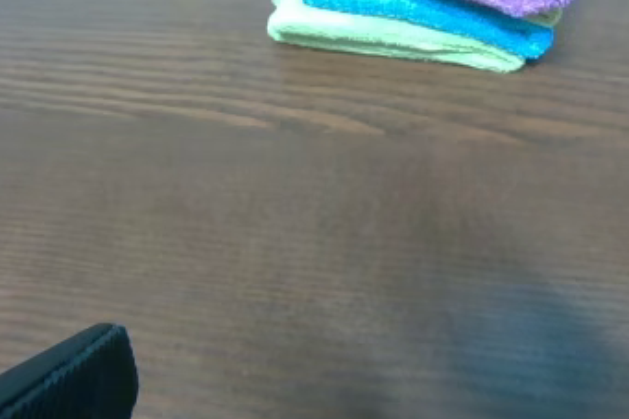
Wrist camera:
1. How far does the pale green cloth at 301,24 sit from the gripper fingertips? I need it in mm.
Approx. 279 mm
